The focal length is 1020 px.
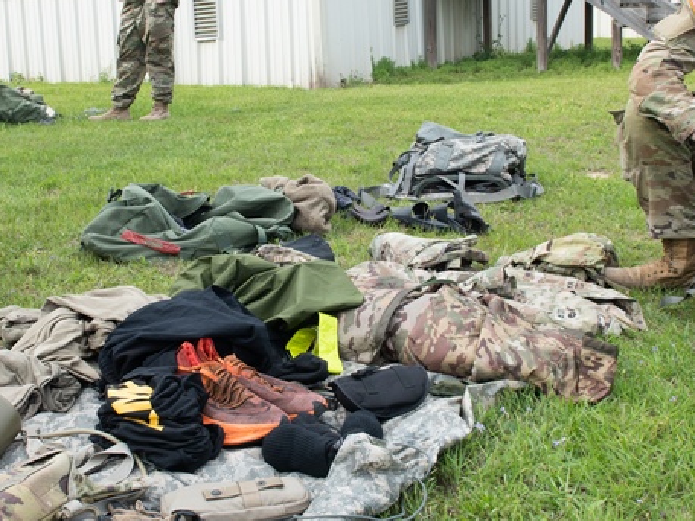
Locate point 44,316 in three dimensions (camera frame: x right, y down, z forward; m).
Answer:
(-1.03, 0.19, 3.43)

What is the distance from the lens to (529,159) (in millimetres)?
6736

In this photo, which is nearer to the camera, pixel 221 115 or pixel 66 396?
pixel 66 396

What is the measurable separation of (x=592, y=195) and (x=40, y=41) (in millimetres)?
10353

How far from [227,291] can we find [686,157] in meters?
1.82

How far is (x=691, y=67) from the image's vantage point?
3795 millimetres

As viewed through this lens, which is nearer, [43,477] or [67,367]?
[43,477]

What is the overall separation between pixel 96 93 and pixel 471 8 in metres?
5.91

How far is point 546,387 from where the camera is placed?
3.06 m

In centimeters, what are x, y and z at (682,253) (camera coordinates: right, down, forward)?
(129, -3, 406)

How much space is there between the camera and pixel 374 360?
3.29m

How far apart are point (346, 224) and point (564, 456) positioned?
8.83ft

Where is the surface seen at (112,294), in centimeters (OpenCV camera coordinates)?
(-84, 12, 360)

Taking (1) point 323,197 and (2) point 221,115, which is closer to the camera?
(1) point 323,197

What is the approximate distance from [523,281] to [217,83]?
923 cm

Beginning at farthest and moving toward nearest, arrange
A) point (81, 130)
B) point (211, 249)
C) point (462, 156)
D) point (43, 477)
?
1. point (81, 130)
2. point (462, 156)
3. point (211, 249)
4. point (43, 477)

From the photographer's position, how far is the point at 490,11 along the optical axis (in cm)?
1527

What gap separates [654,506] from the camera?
2.45 metres

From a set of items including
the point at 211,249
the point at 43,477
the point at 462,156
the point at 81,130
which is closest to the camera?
the point at 43,477

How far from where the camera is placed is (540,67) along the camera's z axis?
1302 centimetres

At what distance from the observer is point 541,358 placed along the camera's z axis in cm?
309

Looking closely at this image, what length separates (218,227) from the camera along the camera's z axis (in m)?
4.73

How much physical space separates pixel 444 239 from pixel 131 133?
14.5 feet
